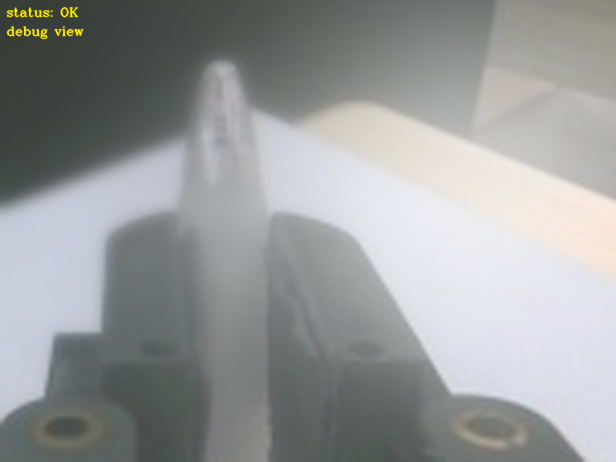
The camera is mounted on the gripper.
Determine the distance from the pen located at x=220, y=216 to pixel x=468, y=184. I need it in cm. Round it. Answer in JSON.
{"result_cm": 51}
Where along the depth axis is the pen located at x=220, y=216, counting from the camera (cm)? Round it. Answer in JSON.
{"result_cm": 9}
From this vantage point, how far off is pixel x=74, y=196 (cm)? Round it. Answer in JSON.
{"result_cm": 54}
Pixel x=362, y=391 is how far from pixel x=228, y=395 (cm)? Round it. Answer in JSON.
{"result_cm": 2}
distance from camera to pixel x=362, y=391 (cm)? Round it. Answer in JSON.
{"result_cm": 7}
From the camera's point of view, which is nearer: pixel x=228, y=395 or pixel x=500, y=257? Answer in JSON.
{"result": "pixel x=228, y=395"}
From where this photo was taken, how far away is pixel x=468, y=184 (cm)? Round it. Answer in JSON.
{"result_cm": 59}
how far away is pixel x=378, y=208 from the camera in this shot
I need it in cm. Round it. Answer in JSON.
{"result_cm": 52}
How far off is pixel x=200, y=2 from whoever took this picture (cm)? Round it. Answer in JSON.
{"result_cm": 110}
